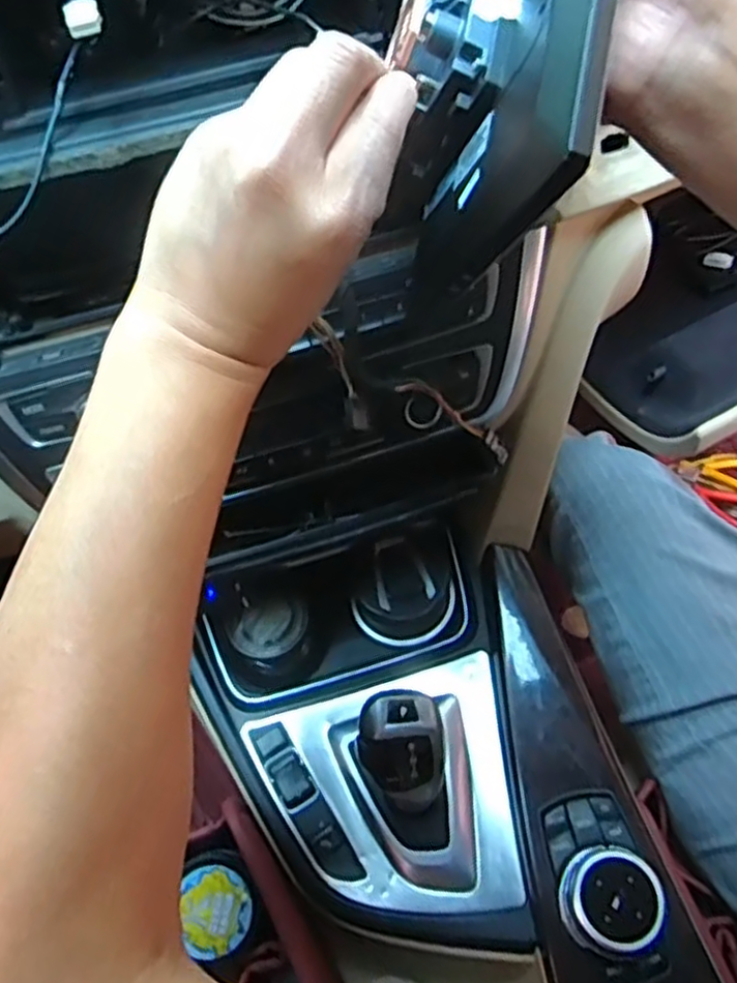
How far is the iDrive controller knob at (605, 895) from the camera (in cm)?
43.5
